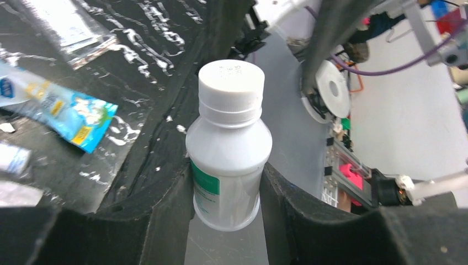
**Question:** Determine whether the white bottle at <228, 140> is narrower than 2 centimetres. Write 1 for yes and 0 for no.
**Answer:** 0

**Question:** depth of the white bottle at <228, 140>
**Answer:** 10.8 centimetres

